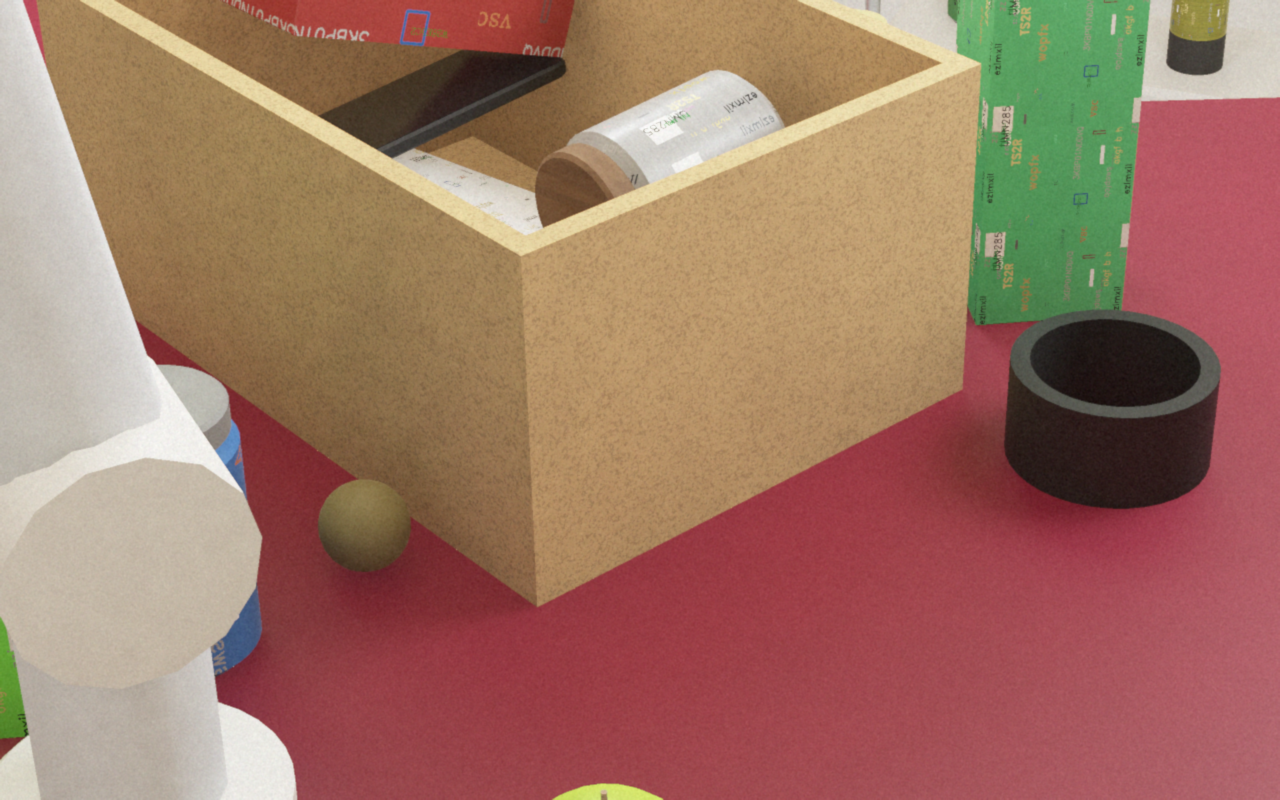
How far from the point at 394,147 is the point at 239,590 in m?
0.430

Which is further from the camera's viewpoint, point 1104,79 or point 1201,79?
point 1201,79

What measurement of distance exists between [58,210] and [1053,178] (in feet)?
1.947

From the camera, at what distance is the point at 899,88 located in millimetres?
1143

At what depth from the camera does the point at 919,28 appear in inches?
114.39

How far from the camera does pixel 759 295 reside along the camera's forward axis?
3.694 feet

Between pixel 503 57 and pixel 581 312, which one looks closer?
pixel 581 312

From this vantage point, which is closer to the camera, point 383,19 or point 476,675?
point 476,675

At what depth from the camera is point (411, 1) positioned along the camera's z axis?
4.154 feet

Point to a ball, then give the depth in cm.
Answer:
(364, 525), 111.0 cm

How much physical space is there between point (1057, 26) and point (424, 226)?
1.102 feet

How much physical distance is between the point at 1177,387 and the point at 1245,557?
0.106 metres

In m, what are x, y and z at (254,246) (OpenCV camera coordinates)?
(-0.175, -0.070, 1.192)

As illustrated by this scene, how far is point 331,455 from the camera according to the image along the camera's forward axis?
1.209 metres

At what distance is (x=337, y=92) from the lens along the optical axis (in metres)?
1.407

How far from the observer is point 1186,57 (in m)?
2.785

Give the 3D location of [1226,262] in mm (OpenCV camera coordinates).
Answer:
(302, -71, 1353)

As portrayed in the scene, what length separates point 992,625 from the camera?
1096 mm
